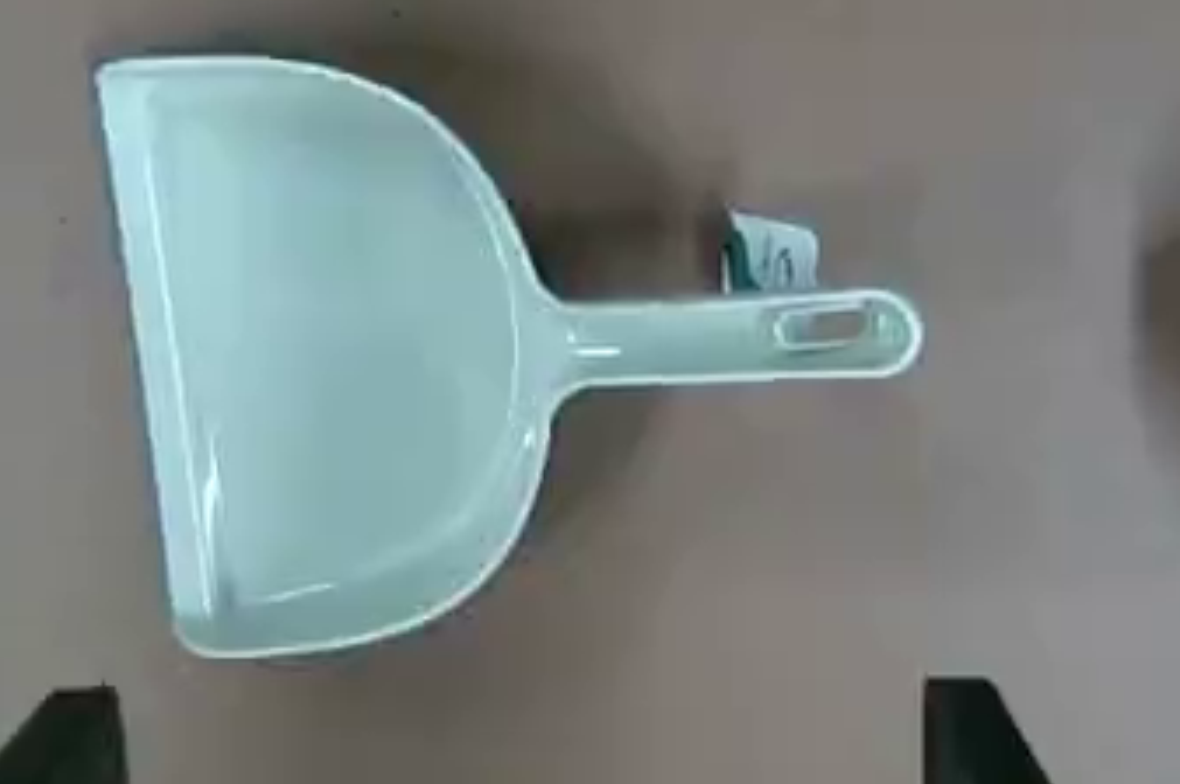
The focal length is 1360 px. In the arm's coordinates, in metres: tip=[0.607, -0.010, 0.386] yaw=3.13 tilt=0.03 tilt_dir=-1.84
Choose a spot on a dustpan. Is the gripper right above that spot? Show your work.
Dustpan: at (341, 351)
Going straight down, the gripper lands at: (585, 271)
Offset right in the picture ≈ -0.096 m
Offset up in the picture ≈ -0.031 m
Picture right, in the arm's axes = (cos(yaw), sin(yaw)) = (cos(3.13), sin(3.13)) = (-1.000, 0.012)
Picture up, in the arm's axes = (-sin(yaw), cos(yaw)) = (-0.012, -1.000)
Move = offset right × picture right + offset up × picture up = -0.096 × (-1.000, 0.012) + (-0.031) × (-0.012, -1.000) = (0.096, 0.030) m
New position = tip + move = (0.607, -0.010) + (0.096, 0.030) = (0.703, 0.020) m
Length of the move = √(0.096² + 0.030²) = 0.101 m
Lined up (within 0.02 m)? 0.101 ≥ 0.02, so no
